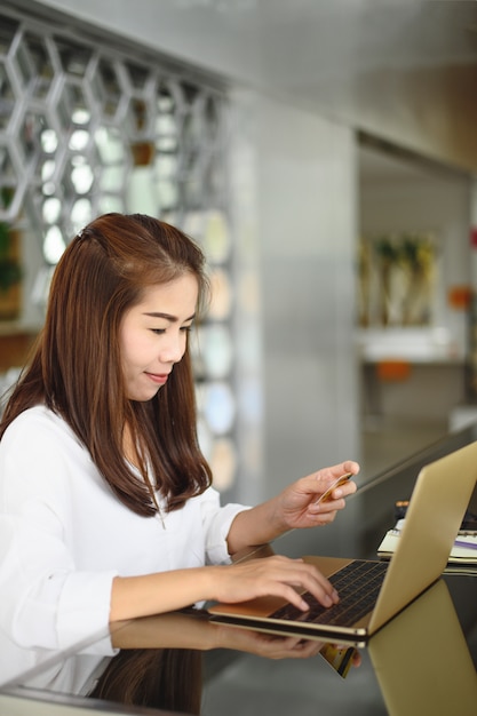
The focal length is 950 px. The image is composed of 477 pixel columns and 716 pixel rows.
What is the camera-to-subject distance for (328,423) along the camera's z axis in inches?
212

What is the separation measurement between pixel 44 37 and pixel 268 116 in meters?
1.64

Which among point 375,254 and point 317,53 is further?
point 375,254

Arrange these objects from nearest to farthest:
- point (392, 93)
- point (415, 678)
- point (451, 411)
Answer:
point (415, 678) → point (392, 93) → point (451, 411)

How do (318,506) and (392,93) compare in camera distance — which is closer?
(318,506)

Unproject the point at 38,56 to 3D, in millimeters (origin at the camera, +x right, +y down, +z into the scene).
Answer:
(-732, -1102, 3488)

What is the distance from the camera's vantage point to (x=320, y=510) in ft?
5.24

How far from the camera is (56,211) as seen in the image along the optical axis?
11.6ft

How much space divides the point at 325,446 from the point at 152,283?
3.94 metres

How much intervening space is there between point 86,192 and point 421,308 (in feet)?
25.3

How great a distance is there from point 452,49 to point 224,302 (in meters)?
1.84

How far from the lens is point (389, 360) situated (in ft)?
35.3

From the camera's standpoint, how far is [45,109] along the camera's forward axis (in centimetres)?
340

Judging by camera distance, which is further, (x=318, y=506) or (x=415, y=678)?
(x=318, y=506)

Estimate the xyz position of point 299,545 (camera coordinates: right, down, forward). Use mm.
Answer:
(106, 326, 1664)

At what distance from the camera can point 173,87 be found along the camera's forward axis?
4203mm

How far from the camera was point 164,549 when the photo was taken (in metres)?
1.62

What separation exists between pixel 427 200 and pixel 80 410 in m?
9.34

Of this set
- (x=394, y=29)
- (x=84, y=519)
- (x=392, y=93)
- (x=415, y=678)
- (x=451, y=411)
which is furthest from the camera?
(x=451, y=411)

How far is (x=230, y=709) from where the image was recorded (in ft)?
3.16

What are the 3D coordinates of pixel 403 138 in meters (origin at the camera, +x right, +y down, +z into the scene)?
(1.06, -1.41, 6.15)

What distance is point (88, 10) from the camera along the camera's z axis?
11.2 feet

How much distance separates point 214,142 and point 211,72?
0.35 m
